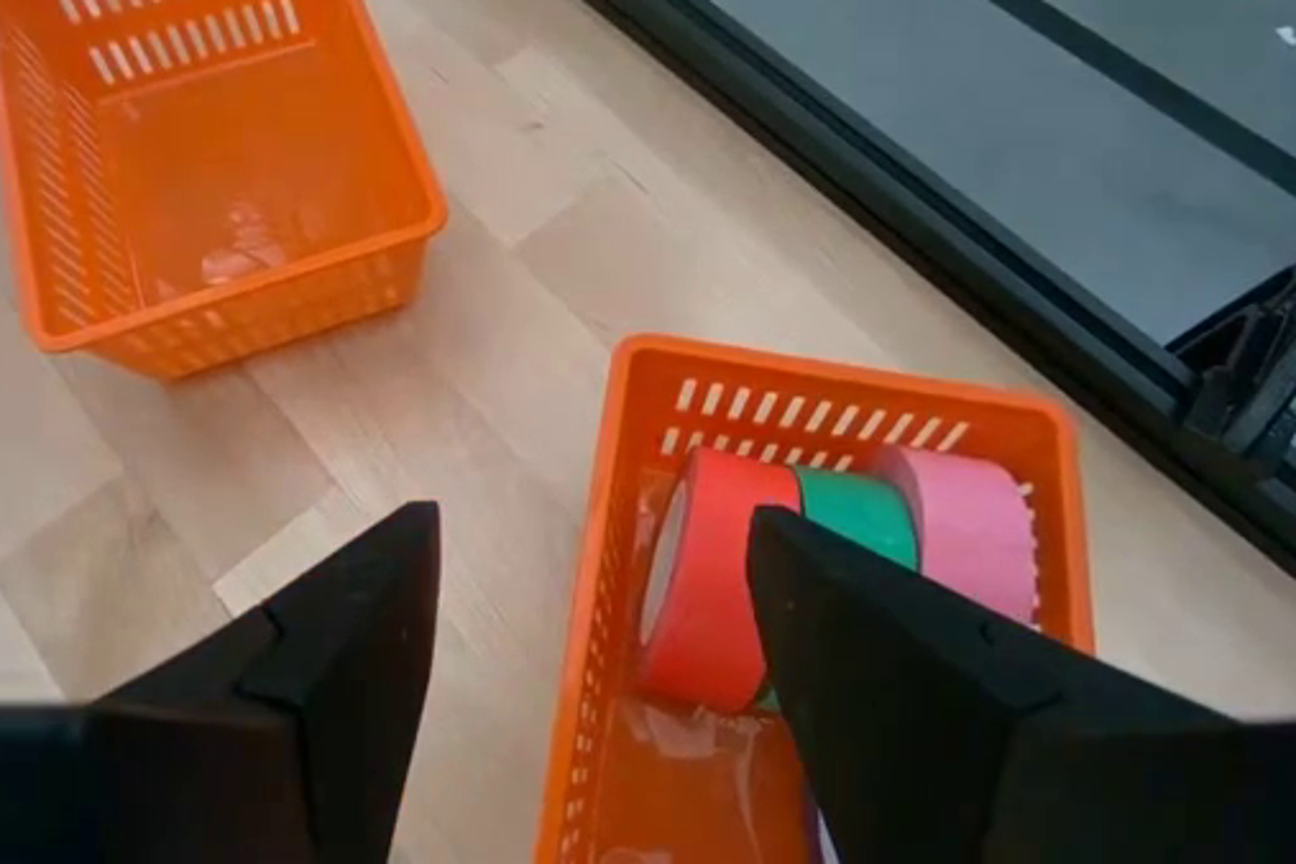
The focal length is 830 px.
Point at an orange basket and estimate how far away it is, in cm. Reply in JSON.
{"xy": [226, 203], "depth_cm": 29.4}
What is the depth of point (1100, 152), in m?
1.336
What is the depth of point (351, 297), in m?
0.249
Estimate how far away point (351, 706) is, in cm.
7.0
